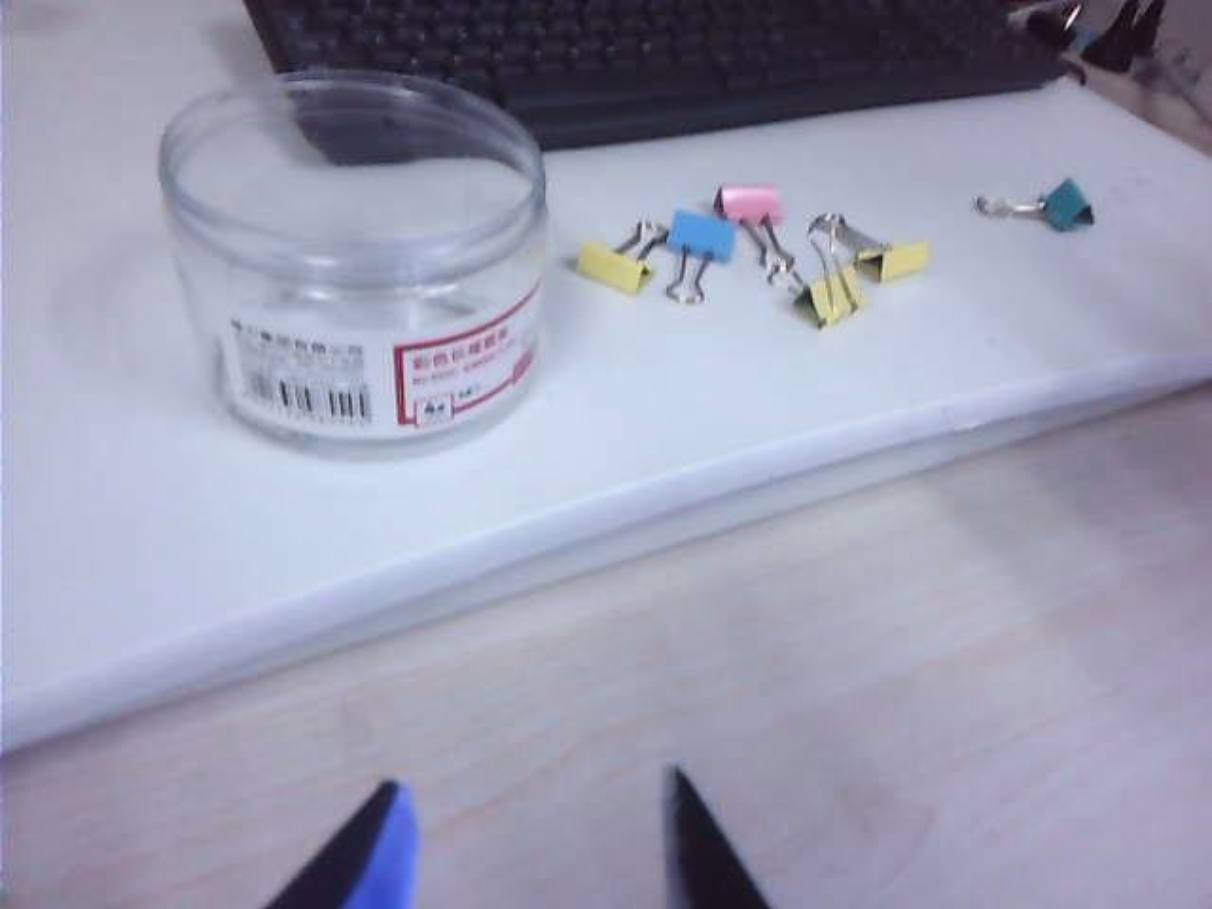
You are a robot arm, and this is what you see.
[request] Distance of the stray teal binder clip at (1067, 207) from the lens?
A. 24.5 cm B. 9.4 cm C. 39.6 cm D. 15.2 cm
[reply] C
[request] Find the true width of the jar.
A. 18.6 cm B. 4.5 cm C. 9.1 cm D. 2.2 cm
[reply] C
